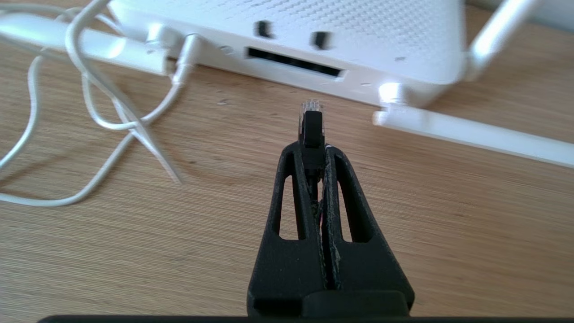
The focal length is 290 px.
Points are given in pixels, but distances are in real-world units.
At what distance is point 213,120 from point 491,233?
181mm

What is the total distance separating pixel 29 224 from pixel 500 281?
0.252 meters

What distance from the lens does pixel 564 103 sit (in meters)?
0.228

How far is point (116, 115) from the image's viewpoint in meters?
0.157

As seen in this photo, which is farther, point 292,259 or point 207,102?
point 207,102

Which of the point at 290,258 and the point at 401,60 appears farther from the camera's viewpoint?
the point at 401,60

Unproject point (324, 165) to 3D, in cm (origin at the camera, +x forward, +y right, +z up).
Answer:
(11.3, 1.4, 0.0)

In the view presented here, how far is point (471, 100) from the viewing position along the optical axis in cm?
21.2

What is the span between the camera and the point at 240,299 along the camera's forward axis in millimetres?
141

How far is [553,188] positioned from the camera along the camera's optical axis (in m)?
0.197

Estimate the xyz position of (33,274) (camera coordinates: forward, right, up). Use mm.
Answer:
(130, -115, -49)

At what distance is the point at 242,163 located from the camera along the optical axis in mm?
159

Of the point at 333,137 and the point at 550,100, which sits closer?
the point at 333,137

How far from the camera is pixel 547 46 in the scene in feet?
0.807

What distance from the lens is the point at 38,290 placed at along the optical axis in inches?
5.06

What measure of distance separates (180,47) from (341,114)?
99 millimetres

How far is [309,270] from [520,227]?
180mm
